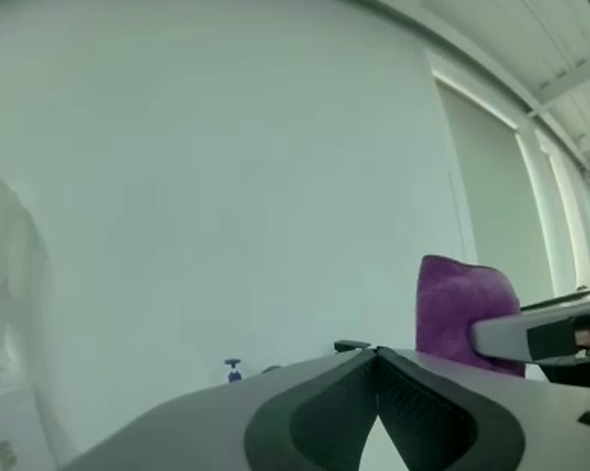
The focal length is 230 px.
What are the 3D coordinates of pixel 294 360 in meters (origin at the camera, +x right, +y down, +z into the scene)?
(-0.016, 0.342, 0.597)

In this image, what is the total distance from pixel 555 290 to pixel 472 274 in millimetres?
2032

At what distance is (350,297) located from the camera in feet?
2.150

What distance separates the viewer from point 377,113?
0.803m

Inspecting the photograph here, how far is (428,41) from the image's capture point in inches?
40.06

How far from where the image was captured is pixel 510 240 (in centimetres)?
98.1

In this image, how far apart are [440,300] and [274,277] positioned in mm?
518

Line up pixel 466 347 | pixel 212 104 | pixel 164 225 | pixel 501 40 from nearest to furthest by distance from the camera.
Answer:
pixel 466 347, pixel 164 225, pixel 212 104, pixel 501 40

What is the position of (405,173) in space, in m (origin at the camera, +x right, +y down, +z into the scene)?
(0.402, -0.236, 0.771)

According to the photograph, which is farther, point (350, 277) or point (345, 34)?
point (345, 34)

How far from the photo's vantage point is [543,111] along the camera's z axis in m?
1.064

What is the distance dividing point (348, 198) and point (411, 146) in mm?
387

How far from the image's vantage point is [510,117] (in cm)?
118.8

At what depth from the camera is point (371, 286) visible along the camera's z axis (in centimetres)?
67.3

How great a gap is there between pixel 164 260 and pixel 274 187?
35.2 cm

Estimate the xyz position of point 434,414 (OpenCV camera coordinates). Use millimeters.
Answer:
(41, 61, 55)

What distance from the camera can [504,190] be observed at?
104.7cm

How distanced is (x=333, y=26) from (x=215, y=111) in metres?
0.745

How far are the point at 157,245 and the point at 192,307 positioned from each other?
0.182 m

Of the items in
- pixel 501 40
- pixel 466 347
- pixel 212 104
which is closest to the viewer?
pixel 466 347

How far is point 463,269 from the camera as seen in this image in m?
0.151

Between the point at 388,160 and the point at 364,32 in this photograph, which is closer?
the point at 388,160

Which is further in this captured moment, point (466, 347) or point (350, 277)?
point (350, 277)
